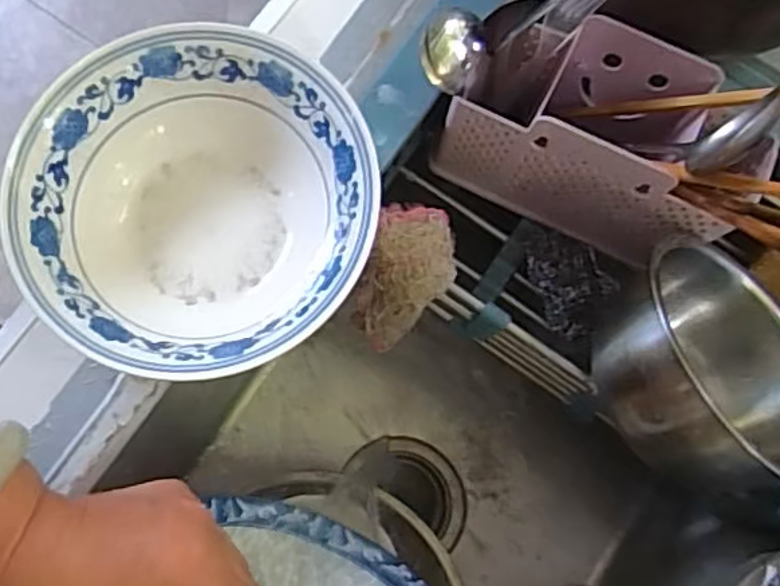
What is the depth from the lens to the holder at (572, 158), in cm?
49.7
